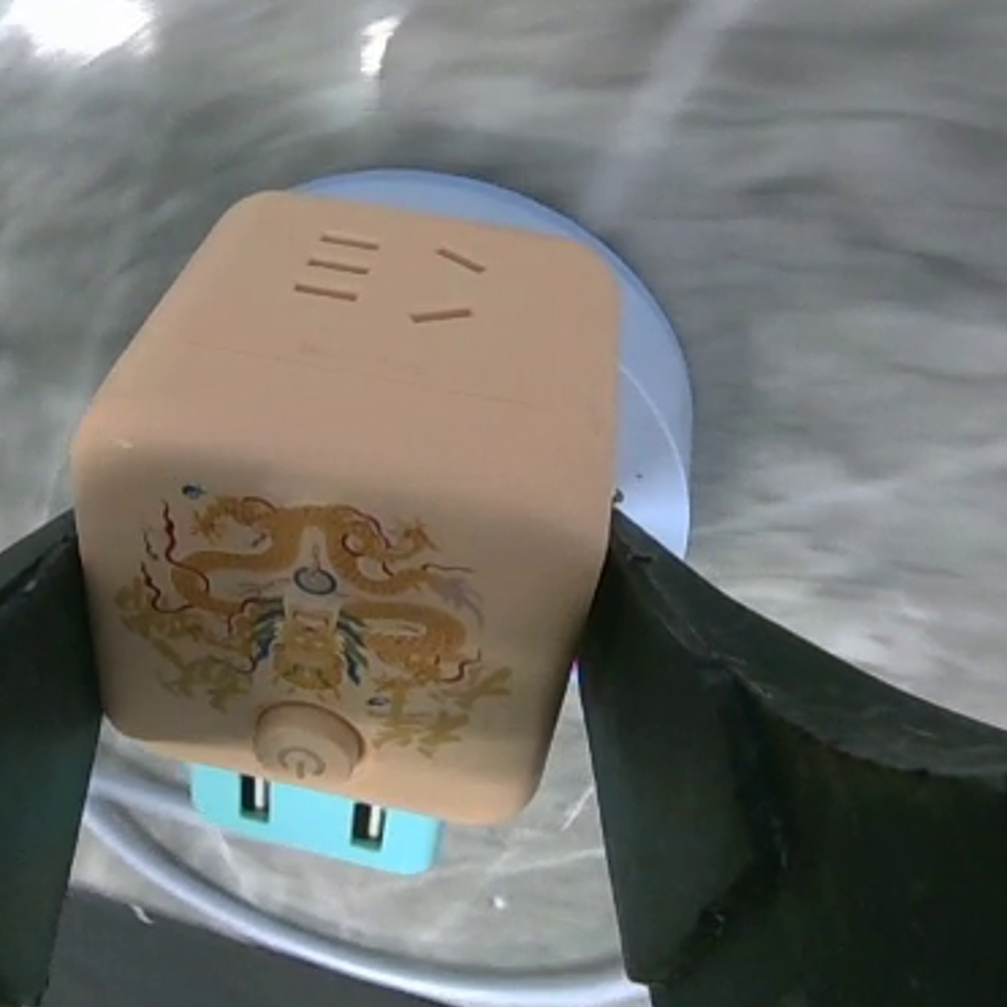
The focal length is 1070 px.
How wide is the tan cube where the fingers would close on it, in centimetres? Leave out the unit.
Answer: 5.5
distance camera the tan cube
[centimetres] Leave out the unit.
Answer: 10.5
